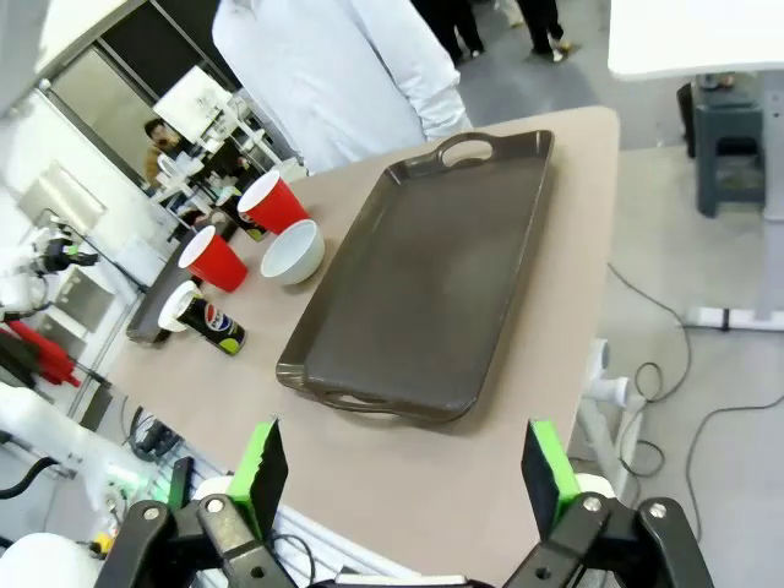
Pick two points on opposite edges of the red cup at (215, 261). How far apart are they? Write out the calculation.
True span ≈ 8.0 cm
Opposite edges: (199, 278), (230, 247)
Span in pixels = sqrt((230 - 199)^2 + (278 - 247)^2) = 44 px
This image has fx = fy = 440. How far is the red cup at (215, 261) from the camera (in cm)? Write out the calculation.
Depth = focal length * true span / span in pixels = 440 * 8.0 / 44 = 80.0 cm
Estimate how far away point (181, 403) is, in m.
0.691
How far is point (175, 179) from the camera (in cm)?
289.0
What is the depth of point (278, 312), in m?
0.669
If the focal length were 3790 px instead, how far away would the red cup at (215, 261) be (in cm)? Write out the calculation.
Depth = focal length * true span / span in pixels = 3790 * 8.0 / 44 = 689.1 cm
